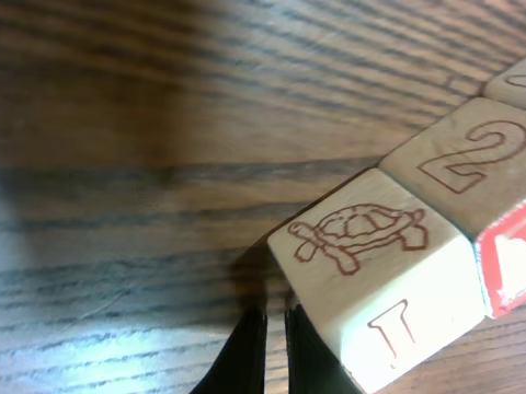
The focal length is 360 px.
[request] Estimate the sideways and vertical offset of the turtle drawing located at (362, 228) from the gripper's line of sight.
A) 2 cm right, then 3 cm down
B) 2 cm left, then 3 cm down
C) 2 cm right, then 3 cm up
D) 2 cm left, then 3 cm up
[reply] C
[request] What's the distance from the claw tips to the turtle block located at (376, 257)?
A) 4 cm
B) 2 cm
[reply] A
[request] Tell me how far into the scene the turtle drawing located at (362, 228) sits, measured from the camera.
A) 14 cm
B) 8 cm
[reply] B
